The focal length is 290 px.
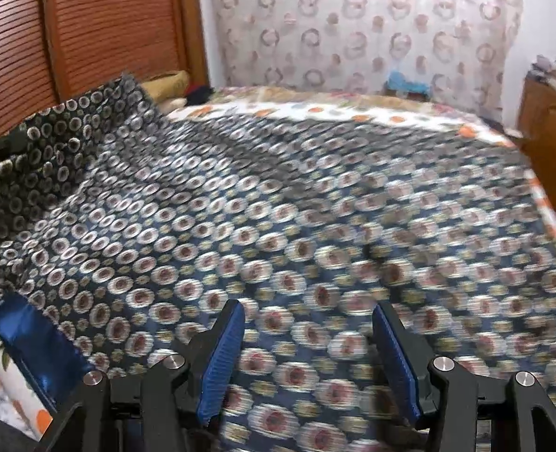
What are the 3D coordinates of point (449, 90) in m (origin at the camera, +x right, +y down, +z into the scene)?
(1.125, -0.928, 1.545)

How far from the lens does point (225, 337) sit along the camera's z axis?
94 mm

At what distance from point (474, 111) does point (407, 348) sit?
2114 millimetres

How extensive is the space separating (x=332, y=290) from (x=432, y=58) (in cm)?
201.6

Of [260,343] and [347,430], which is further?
[260,343]

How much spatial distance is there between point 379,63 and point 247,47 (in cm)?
98.4

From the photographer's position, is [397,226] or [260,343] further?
[397,226]

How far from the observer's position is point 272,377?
109mm

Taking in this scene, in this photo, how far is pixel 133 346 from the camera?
0.13 m

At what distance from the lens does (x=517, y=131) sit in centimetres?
146.4

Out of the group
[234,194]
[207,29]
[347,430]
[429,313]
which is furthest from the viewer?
[207,29]

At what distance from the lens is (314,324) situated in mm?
127

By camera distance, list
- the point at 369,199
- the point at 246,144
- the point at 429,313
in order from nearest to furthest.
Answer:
the point at 429,313
the point at 369,199
the point at 246,144

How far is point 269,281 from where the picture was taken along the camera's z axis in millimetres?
150

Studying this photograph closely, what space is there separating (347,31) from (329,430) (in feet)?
6.89

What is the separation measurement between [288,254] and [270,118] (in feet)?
0.73

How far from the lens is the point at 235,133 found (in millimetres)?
315

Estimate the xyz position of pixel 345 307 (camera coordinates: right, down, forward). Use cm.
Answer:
(3.2, 3.9, 13.2)

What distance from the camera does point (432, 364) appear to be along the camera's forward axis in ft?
0.23

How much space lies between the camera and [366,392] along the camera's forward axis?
98mm

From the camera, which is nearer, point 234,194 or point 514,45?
point 234,194

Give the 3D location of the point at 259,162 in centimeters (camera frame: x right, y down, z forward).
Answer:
(-1.7, -5.7, 25.4)

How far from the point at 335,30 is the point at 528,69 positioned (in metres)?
1.39
